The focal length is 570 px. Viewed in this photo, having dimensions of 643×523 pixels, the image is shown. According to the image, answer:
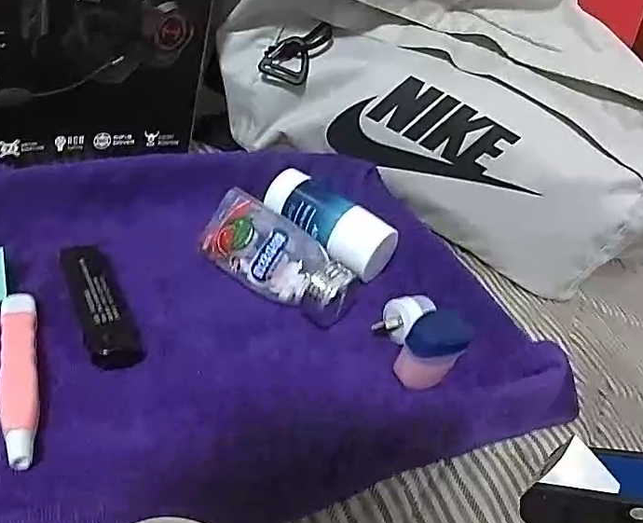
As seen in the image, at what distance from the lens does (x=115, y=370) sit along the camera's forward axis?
22.6 centimetres

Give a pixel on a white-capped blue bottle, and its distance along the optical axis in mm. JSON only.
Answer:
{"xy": [329, 221], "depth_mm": 324}

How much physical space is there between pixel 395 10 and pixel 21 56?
0.796 feet

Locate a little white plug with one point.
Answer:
(401, 316)

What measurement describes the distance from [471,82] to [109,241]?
0.839ft

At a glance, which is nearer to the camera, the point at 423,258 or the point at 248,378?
the point at 248,378

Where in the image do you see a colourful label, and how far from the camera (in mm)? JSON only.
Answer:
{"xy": [273, 255], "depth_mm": 282}

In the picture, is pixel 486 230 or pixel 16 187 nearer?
pixel 16 187

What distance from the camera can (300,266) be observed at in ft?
0.917

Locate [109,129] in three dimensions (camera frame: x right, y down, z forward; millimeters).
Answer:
(-136, -96, 367)

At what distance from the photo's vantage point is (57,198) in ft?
0.950

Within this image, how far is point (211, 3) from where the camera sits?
35.2 cm

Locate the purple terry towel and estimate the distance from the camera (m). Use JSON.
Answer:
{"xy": [175, 386], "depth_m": 0.229}

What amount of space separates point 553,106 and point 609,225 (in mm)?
86

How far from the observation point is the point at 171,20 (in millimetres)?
344

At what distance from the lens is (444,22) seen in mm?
388

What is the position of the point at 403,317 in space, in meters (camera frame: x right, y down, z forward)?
(0.042, 0.027, 0.291)

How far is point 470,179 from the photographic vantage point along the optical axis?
377 millimetres

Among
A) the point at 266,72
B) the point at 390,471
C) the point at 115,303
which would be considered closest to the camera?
the point at 390,471

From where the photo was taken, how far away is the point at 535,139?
36.2 cm
